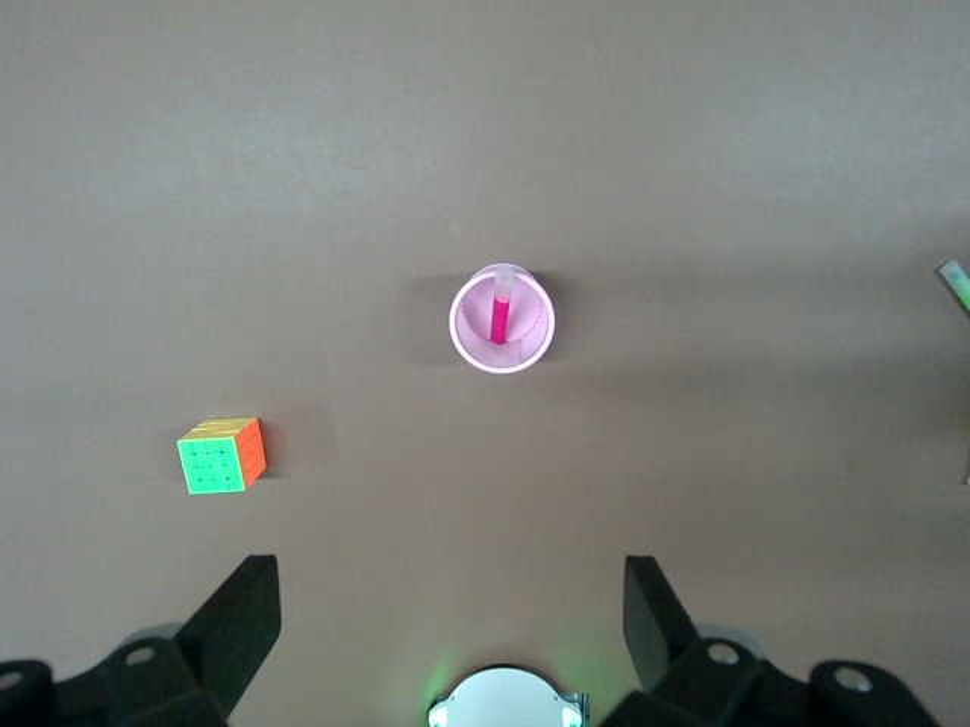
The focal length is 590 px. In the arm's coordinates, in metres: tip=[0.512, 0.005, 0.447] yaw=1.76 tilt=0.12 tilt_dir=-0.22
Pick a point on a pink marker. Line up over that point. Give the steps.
Pink marker: at (503, 276)
Where the gripper would land: (499, 349)
Offset right in the image ≈ 0.007 m
Offset up in the image ≈ 0.073 m
Image right, in the arm's axes = (cos(yaw), sin(yaw)) = (cos(1.76), sin(1.76)) = (-0.188, 0.982)
Image up, in the arm's axes = (-sin(yaw), cos(yaw)) = (-0.982, -0.188)
Move = offset right × image right + offset up × image up = 0.007 × (-0.188, 0.982) + 0.073 × (-0.982, -0.188) = (-0.073, -0.007) m
Goal = tip + move = (0.512, 0.005) + (-0.073, -0.007) = (0.439, -0.002) m
Distance to move = √((-0.073)² + (-0.007)²) = 0.073 m
Already lined up (within 0.02 m)? 0.073 ≥ 0.02, so no
